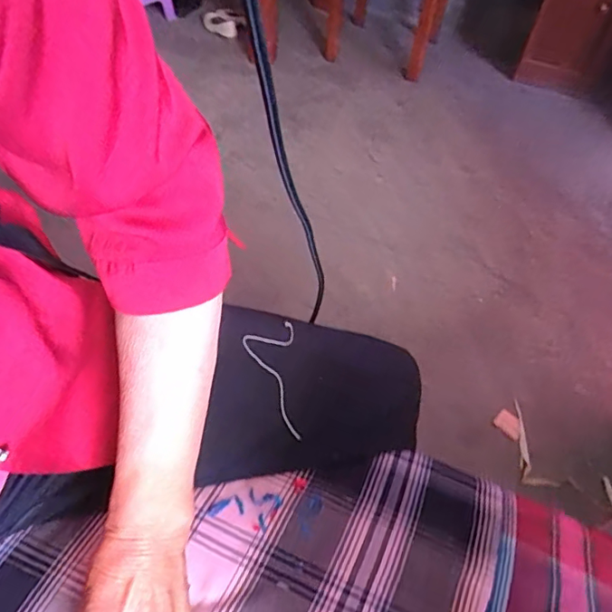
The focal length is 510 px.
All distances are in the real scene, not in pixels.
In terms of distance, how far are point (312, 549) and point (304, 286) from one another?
1.015 metres

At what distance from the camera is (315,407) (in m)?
0.548

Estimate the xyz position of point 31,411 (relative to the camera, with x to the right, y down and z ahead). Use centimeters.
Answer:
(-17.0, 6.5, 31.5)

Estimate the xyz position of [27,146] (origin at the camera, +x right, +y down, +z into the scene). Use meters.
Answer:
(-0.130, -0.074, 0.236)

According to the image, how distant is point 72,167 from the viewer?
0.812ft

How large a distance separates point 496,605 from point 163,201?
1.288ft

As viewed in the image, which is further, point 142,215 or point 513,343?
point 513,343

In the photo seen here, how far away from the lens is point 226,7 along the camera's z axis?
1.773 meters

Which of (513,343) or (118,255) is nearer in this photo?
(118,255)

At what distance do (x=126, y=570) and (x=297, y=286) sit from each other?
1.116m

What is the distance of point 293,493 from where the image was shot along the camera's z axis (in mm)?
442

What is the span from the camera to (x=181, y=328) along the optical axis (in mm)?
312

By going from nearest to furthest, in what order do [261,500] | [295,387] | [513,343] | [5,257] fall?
[5,257]
[261,500]
[295,387]
[513,343]

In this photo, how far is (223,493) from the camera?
0.443m

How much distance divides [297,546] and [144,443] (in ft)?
0.561

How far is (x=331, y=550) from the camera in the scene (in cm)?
41.4

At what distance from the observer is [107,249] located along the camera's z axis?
307 millimetres

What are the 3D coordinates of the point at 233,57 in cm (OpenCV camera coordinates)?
(-26.6, -90.7, 185.2)

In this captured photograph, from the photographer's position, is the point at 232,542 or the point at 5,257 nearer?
the point at 5,257

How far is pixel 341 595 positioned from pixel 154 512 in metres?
0.169

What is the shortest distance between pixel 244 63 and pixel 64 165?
1.753 metres

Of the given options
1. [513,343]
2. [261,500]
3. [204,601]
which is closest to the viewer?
[204,601]

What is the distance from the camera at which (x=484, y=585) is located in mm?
407
